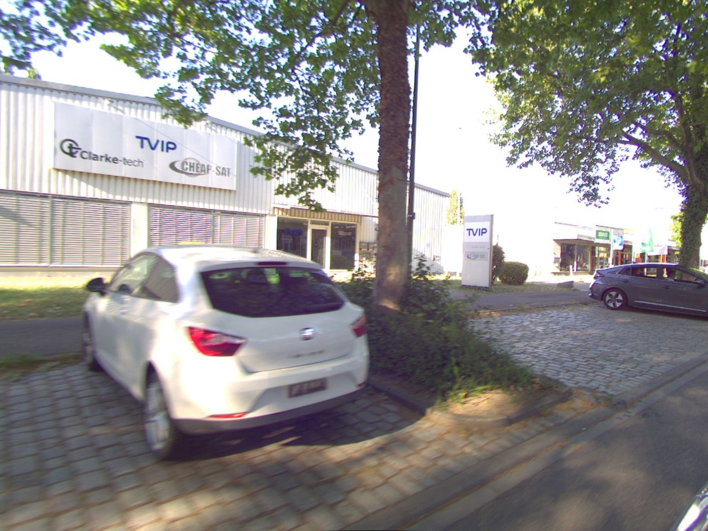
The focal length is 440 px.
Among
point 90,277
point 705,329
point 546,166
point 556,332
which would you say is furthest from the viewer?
point 546,166

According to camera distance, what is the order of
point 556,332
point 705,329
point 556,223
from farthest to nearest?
point 556,223, point 705,329, point 556,332

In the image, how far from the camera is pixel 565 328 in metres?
8.73

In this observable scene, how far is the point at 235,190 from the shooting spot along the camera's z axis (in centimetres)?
1835

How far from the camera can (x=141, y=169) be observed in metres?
16.1

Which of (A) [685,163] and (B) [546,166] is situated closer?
(A) [685,163]

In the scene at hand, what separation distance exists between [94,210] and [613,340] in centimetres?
1582

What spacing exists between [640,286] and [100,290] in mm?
13397

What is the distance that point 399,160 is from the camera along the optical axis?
5.89 m

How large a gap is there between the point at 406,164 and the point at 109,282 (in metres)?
3.78

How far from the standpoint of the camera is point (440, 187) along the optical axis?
88.5 feet

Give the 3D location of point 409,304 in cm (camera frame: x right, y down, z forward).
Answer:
(74, 49, 574)

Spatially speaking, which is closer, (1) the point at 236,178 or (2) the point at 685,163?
(2) the point at 685,163

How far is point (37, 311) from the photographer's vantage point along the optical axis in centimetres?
759

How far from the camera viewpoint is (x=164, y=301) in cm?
328

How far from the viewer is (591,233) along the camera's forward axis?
34774mm

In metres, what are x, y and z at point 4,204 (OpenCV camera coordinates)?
(-10.69, -1.81, 13.89)

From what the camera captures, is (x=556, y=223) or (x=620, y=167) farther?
(x=556, y=223)

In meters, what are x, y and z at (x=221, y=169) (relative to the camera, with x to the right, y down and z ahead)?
(-5.30, -3.71, 17.88)

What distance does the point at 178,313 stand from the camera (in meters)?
3.00

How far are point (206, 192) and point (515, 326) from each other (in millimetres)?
13312

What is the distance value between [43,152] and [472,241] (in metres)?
14.6

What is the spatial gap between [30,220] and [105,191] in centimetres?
231
